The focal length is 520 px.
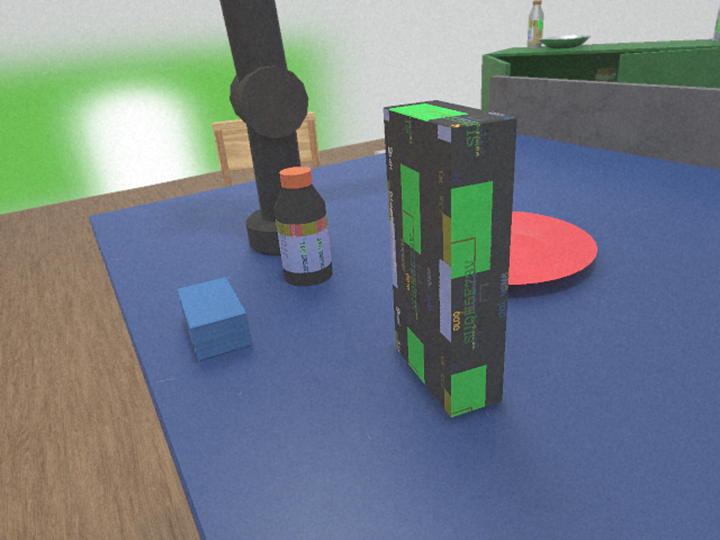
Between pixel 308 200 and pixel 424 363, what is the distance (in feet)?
0.687

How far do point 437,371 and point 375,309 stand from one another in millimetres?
138

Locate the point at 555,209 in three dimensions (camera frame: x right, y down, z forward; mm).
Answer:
(250, -77, 669)

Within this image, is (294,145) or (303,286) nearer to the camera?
(303,286)

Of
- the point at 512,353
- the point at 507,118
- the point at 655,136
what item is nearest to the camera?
the point at 507,118

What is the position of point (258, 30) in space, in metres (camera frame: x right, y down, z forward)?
(-0.101, -0.236, 0.515)

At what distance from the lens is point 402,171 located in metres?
0.327

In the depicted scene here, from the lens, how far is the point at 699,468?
0.288 metres

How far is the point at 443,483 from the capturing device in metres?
0.292

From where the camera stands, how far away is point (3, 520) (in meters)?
1.451

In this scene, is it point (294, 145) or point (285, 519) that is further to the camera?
point (294, 145)

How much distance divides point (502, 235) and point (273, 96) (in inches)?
13.04

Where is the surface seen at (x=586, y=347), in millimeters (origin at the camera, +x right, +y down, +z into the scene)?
(173, 59, 397)

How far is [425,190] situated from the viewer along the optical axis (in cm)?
30.1

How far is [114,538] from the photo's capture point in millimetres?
1371

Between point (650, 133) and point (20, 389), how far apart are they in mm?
2224

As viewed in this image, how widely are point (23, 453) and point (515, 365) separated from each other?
1846 millimetres

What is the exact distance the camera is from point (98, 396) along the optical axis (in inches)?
75.86

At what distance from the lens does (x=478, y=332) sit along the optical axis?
0.318m

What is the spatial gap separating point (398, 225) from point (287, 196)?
17.7 centimetres

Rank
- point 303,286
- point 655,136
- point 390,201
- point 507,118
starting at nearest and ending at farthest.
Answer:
point 507,118 → point 390,201 → point 303,286 → point 655,136

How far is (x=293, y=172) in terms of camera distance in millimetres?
495
